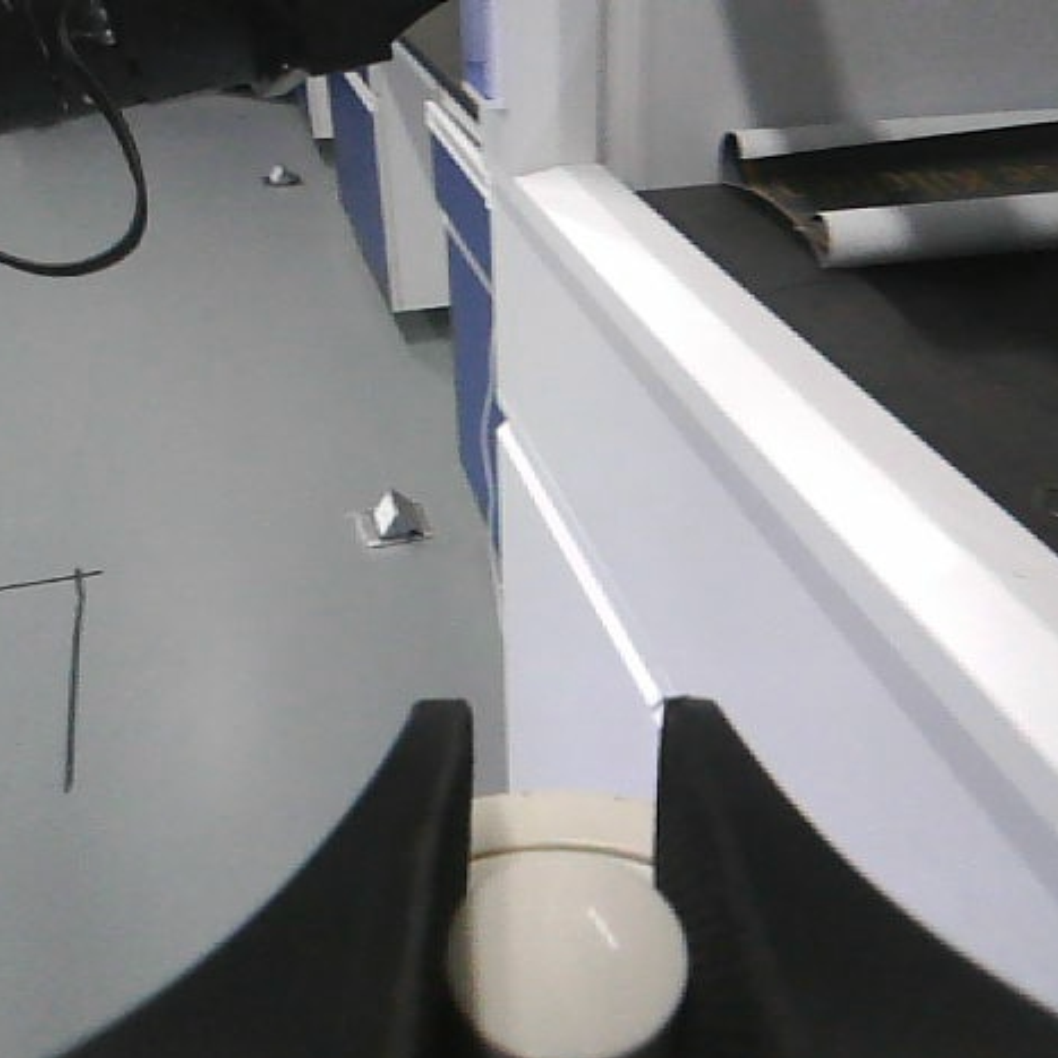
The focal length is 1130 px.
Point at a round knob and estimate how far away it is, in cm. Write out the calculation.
Position in the image: (565, 952)
Opposite edges: (451, 939), (685, 939)
Size in pixels = 685 - 451 = 234 px
True size ~ 1.6 cm
Distance = focal length * true size / size in pixels = 1130 * 1.6 / 234 = 7.7 cm
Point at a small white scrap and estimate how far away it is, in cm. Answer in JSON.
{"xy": [390, 522], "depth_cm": 177.5}
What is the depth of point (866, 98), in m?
0.777
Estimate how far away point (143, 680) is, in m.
1.474
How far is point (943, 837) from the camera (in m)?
0.386
